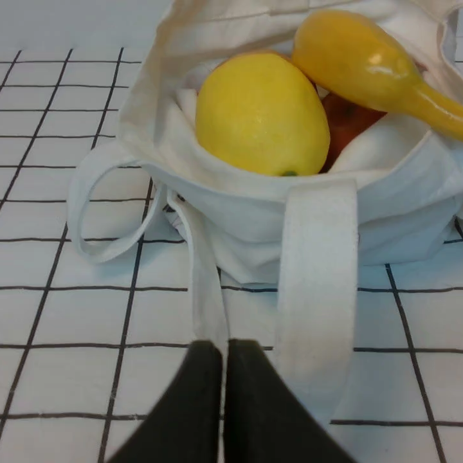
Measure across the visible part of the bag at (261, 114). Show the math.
Actual size ≈ 19.8 cm
Edges: (154, 41), (444, 240)
Size in pixels = √((444 − 154)² + (240 − 41)²) = 352 px
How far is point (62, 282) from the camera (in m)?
0.33
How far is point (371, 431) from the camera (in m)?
0.26
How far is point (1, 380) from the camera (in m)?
0.28
